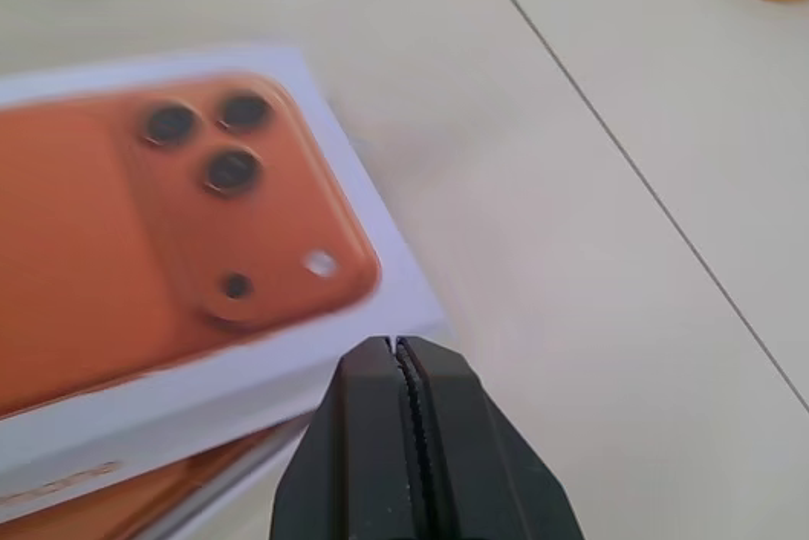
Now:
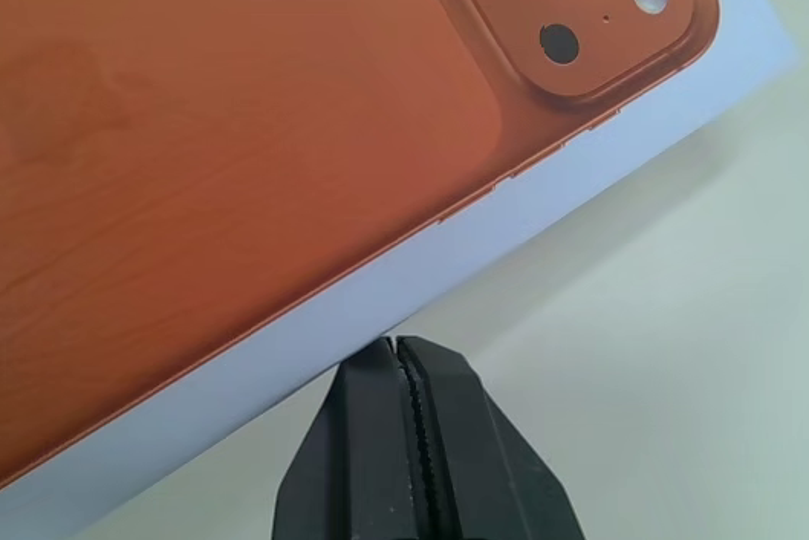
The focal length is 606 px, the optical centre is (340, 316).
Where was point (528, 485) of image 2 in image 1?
on the gripper
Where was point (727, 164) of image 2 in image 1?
hidden
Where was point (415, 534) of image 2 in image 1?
on the gripper
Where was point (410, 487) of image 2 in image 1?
on the gripper
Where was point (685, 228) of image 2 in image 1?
hidden
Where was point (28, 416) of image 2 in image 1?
out of view
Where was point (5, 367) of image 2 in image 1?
out of view
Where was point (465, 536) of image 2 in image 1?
on the gripper
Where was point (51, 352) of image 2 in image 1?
out of view
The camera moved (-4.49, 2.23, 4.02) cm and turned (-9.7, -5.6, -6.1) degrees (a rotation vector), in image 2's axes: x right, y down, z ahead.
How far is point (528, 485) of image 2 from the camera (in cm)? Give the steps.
In image 1: it moves with the camera, so can't triangulate
Depth by eye ≈ 6.5 cm
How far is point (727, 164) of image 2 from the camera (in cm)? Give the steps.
In image 1: hidden, so can't triangulate
Depth by eye ≈ 14.8 cm
